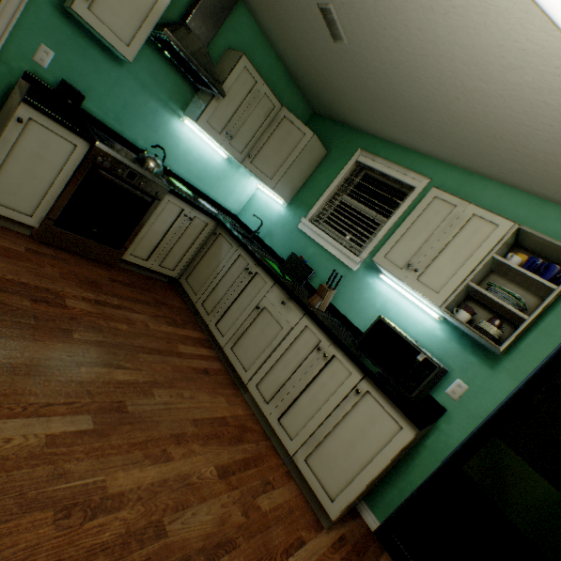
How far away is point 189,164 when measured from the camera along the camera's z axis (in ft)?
10.3

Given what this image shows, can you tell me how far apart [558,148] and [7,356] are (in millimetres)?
2975

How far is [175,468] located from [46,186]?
2.01m

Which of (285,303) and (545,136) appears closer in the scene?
(545,136)

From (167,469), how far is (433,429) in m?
1.68

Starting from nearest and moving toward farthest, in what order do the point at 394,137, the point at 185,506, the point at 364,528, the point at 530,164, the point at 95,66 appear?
the point at 185,506 < the point at 530,164 < the point at 364,528 < the point at 95,66 < the point at 394,137

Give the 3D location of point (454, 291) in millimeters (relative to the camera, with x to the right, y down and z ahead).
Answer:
(1132, 72, 1931)

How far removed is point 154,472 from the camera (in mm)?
1392

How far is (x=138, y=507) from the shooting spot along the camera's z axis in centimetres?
123

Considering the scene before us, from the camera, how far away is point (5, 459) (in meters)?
1.08

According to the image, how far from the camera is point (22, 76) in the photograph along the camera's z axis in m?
2.12

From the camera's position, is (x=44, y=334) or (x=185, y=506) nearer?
(x=185, y=506)

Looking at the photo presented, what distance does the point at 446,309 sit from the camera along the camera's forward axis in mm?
2009

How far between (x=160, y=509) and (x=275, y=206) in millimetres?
2906

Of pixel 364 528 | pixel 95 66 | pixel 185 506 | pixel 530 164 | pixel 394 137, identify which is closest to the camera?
pixel 185 506

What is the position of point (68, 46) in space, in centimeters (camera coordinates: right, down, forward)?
(-151, -167, 216)

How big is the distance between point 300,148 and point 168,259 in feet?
5.72

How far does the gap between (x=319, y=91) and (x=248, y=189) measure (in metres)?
1.31

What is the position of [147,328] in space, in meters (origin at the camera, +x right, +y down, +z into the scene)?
(-1.00, 0.36, 2.29)

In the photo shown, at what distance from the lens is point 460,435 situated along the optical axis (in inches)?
76.2

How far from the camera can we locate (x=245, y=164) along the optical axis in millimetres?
3094

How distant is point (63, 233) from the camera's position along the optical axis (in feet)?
7.52

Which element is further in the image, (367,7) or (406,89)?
(406,89)
